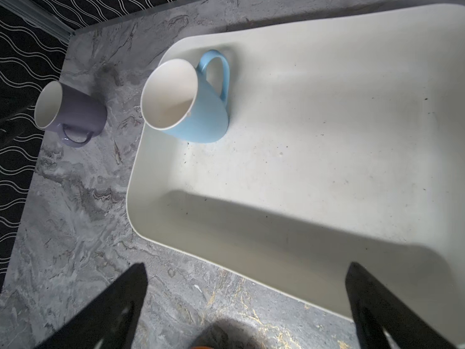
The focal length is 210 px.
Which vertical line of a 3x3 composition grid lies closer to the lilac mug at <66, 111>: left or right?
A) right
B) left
B) left
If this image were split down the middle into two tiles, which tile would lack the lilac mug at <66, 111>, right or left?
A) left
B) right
B) right
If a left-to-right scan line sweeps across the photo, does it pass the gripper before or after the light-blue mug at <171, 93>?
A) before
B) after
B) after
